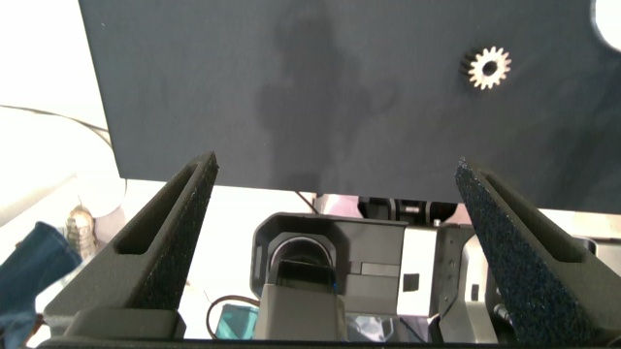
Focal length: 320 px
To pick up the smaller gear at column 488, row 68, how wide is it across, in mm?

43 millimetres

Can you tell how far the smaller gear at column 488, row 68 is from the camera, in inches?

12.9 inches

